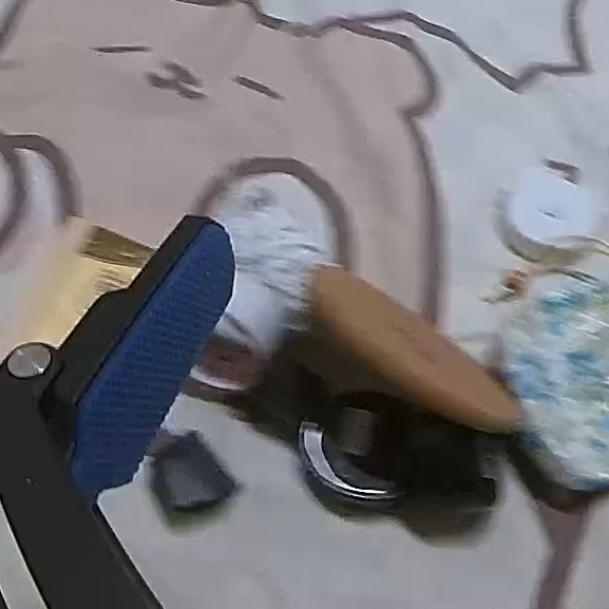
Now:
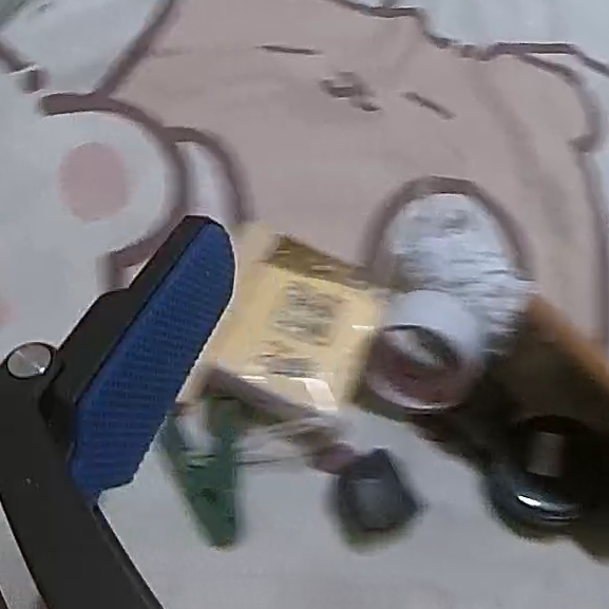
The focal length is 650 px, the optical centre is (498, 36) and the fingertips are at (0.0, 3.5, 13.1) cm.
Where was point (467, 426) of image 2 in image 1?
[274, 405]
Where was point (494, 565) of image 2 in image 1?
[314, 546]
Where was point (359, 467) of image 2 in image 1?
[173, 448]
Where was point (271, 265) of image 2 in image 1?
[85, 256]
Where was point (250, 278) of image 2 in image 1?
[66, 269]
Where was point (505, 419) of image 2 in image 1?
[317, 396]
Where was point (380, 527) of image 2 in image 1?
[195, 508]
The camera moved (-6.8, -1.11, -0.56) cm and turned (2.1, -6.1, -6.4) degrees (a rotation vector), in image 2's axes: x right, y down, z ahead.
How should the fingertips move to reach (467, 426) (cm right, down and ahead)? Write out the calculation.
Same point in image 1: (274, 405)
Lens distortion: too large to triangulate
Estimated depth ~ 21.6 cm
Right of the camera ~ -1.2 cm
Down from the camera ~ 14.9 cm
From the fingertips = (right, down, depth) - fingertips = (-1.2, 14.9, 21.6) - (0.0, 3.5, 13.1) = (-1.2, 11.4, 8.5) cm
Between the fingers? no
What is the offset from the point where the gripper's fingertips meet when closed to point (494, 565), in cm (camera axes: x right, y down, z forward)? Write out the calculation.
Same point in image 1: (314, 546)
Lens distortion: too large to triangulate
Estimated depth ~ 18.2 cm
Right of the camera ~ -0.1 cm
Down from the camera ~ 19.6 cm
From the fingertips = (right, down, depth) - fingertips = (-0.1, 19.6, 18.2) - (0.0, 3.5, 13.1) = (-0.1, 16.1, 5.1) cm
Between the fingers? no
